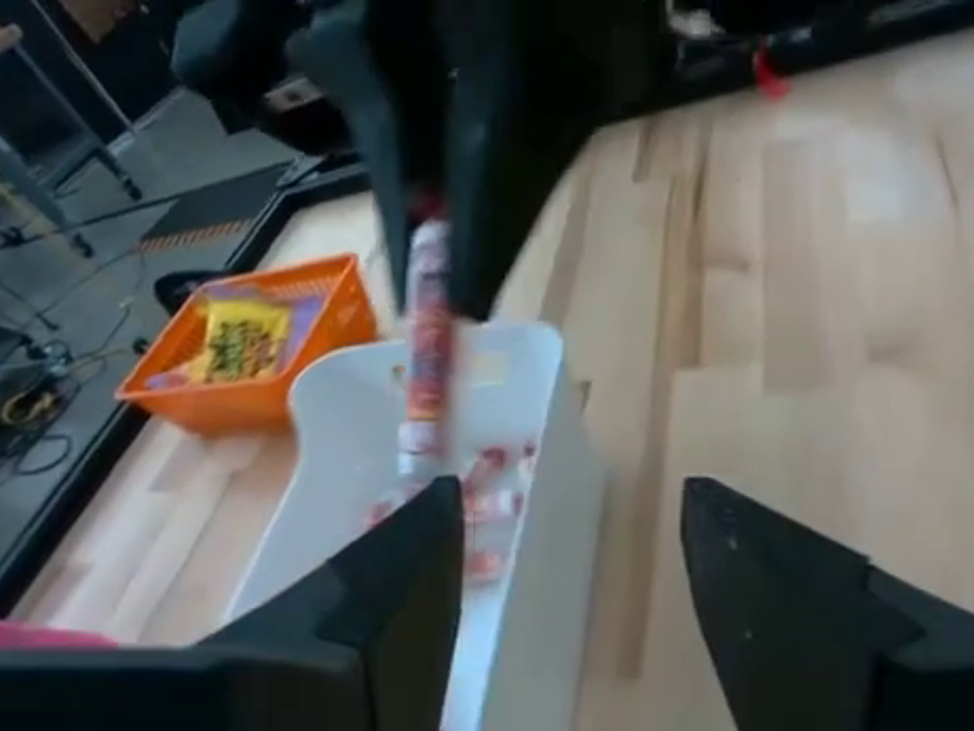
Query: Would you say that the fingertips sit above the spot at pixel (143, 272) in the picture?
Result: No
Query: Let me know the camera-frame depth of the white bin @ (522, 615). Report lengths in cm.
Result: 20.9 cm
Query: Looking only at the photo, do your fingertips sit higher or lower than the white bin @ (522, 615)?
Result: Higher
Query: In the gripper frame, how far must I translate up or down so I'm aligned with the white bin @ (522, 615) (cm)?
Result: Down by 8.2 cm
